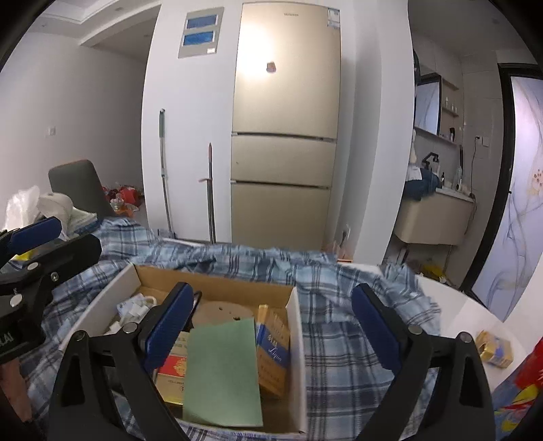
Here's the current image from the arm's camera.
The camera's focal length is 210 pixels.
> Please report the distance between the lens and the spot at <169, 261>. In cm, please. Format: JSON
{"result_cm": 32.5}
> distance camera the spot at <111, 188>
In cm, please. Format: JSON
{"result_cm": 234.5}
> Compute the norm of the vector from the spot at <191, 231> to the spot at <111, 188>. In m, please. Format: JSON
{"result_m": 1.836}
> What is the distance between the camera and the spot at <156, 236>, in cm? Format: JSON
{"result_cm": 40.1}
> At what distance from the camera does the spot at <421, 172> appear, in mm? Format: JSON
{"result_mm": 1037}
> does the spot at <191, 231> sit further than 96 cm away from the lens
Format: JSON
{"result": true}
